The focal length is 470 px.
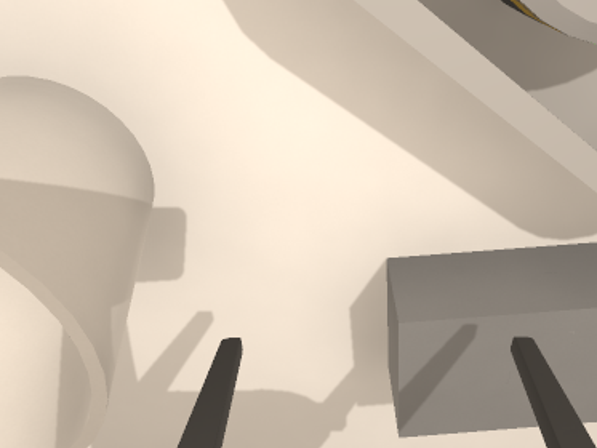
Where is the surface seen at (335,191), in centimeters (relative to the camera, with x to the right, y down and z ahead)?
(1.4, -1.1, 16.4)

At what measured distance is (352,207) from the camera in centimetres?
16.7

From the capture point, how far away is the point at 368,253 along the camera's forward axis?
0.177m

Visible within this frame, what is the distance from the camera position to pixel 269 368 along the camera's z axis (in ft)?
0.702

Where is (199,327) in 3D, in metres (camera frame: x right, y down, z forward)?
(-0.040, 0.043, 0.201)

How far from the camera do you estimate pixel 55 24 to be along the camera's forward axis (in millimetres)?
140

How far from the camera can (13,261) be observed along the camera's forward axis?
3.26 inches

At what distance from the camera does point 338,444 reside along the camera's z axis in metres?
0.244

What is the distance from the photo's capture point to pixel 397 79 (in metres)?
0.142

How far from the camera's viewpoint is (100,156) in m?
0.129
